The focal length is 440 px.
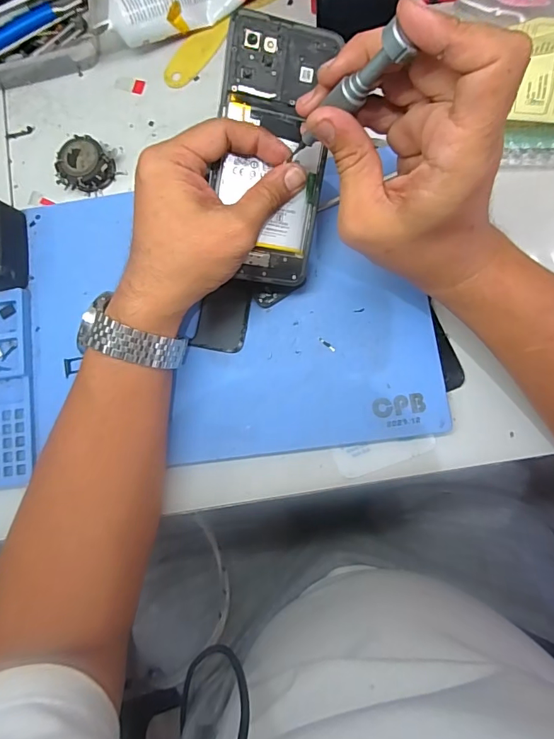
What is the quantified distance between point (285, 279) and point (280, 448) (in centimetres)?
12.3

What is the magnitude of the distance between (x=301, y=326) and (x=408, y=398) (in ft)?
0.30

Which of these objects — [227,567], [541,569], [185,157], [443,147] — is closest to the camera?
[443,147]

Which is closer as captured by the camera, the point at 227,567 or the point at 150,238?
the point at 150,238

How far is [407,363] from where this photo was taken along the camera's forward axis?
0.32 meters

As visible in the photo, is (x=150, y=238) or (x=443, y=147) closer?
(x=443, y=147)

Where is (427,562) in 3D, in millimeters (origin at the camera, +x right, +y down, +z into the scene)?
(152, 193, 464)

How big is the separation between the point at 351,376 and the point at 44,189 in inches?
11.93

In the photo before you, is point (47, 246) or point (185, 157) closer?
point (185, 157)

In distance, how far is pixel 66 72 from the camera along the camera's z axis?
37.0 centimetres

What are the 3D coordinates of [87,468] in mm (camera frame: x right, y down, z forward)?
(-114, 59, 274)

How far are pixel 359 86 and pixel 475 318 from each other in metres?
0.14

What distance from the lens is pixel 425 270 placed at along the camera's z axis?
9.32 inches

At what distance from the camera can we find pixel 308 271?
33.2 centimetres

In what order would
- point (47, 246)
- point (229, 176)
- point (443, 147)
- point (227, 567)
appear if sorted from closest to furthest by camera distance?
point (443, 147) → point (229, 176) → point (47, 246) → point (227, 567)

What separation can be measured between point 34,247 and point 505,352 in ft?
1.19

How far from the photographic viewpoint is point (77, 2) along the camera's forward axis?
0.36 m

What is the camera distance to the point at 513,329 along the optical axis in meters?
0.25

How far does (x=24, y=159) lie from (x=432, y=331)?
1.225ft

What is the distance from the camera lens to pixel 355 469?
1.069 feet

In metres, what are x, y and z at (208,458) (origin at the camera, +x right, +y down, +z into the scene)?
(-0.050, 0.063, 0.330)

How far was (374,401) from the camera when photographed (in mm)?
320

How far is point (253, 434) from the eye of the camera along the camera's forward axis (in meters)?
0.33
